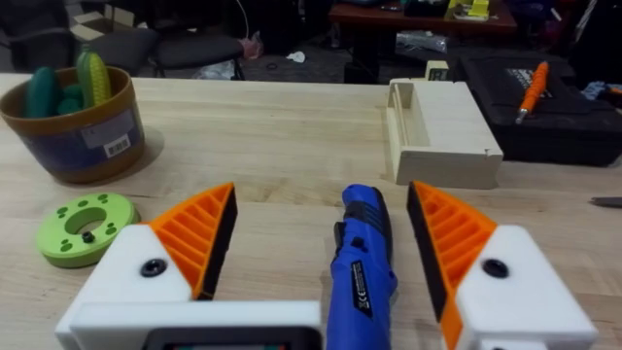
1. Calculate the distance from the blue screwdriver seen at (362,262) to the surface at (234,90).
The Euclidean distance from the blue screwdriver seen at (362,262) to the surface at (234,90) measures 17.2 in.
2. Can you see whether the surface at (234,90) or the blue screwdriver seen at (362,262) is farther from the camera?
Between the surface at (234,90) and the blue screwdriver seen at (362,262), the more distant from the lens is the surface at (234,90).
3. Quick sanity check: the surface at (333,332) more than 17 in out from the camera?
No.
4. I'd like the distance from the camera to the surface at (477,57).
The surface at (477,57) is at a depth of 22.8 in.
5. The surface at (248,67) or the surface at (210,38), which one's closer?
Of the surface at (210,38) and the surface at (248,67), the shallower in depth is the surface at (210,38).
6. Distance to the surface at (305,105) exceeds distance to the surface at (117,90) by how much?
How much farther the surface at (305,105) is than the surface at (117,90) from the camera: 4.5 in.
7. Estimate the true distance between the surface at (477,57) and the surface at (210,38).
Measured point to point, the surface at (477,57) and the surface at (210,38) are 75.0 in apart.
